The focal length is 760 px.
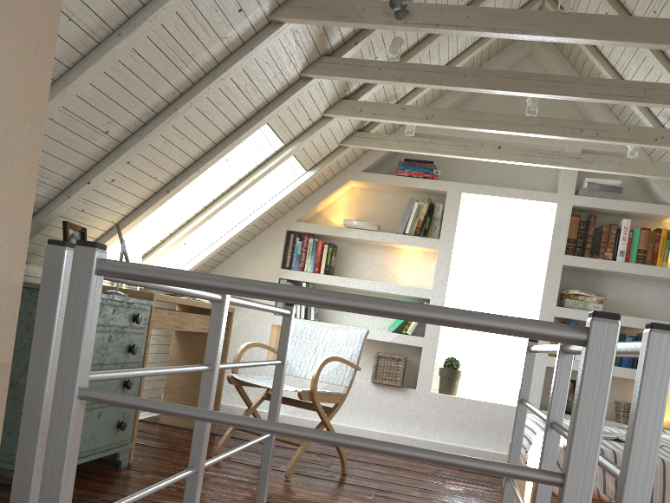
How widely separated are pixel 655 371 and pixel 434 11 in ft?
7.16

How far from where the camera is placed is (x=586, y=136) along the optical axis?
392 centimetres

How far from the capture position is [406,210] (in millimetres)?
5175

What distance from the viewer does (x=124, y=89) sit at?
108 inches

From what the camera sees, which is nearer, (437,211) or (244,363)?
(244,363)

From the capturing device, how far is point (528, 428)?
3.71 meters

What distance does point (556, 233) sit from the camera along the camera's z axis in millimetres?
4992

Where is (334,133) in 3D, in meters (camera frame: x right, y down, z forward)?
(-0.01, -0.67, 4.51)

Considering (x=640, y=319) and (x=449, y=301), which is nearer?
(x=640, y=319)

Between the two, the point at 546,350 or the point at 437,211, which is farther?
the point at 437,211

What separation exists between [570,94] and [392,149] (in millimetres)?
1473

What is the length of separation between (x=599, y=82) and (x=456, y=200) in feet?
6.02

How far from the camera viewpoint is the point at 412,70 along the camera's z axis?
3474mm

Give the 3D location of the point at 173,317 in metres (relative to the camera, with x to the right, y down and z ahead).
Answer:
(-0.83, 0.34, 3.89)

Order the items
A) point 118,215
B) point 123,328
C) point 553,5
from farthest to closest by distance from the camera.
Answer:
point 553,5
point 118,215
point 123,328

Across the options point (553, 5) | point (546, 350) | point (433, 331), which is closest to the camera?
point (546, 350)

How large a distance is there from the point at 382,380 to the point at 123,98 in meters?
2.83

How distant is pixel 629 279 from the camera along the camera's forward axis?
5.08 metres

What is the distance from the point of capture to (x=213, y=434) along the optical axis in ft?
15.3

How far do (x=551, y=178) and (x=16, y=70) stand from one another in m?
4.03

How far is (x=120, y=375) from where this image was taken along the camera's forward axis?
1291 millimetres

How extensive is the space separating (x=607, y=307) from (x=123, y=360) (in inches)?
130

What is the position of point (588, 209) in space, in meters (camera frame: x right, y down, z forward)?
(1.62, -0.26, 5.06)
